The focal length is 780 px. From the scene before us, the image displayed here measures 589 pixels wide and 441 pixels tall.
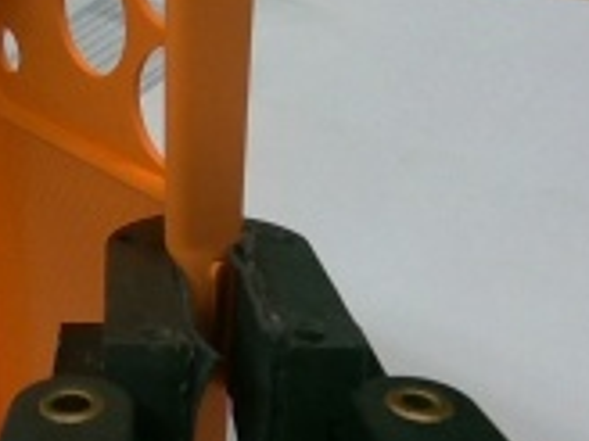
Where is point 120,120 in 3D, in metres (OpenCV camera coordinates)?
(-0.026, -0.015, 0.116)

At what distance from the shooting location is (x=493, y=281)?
28.4cm

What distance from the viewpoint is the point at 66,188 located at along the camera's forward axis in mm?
138

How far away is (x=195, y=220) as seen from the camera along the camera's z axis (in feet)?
0.294

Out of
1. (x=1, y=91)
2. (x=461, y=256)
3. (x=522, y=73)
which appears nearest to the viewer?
(x=1, y=91)

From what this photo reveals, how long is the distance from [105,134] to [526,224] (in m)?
0.213

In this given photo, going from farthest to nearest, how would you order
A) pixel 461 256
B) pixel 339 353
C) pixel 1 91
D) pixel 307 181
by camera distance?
1. pixel 307 181
2. pixel 461 256
3. pixel 1 91
4. pixel 339 353

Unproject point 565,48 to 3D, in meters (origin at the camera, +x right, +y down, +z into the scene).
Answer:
(0.117, -0.077, 0.380)

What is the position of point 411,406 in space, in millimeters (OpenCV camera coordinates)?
(10, 16, 72)

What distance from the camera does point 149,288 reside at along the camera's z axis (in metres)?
0.084

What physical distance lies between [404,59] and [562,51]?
0.220 ft

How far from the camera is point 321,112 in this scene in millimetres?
358

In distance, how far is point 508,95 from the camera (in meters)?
0.359

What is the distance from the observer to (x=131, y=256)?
0.091 meters

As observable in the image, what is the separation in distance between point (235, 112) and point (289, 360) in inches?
1.15

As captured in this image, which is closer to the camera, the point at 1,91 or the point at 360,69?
the point at 1,91

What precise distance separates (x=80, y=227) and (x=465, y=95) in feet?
0.835

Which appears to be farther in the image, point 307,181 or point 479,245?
point 307,181

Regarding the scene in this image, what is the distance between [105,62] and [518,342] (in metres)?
0.248

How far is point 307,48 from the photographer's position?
39.7cm

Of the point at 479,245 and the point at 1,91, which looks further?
the point at 479,245

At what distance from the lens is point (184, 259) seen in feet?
0.299

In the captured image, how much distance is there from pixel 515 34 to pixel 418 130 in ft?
0.277
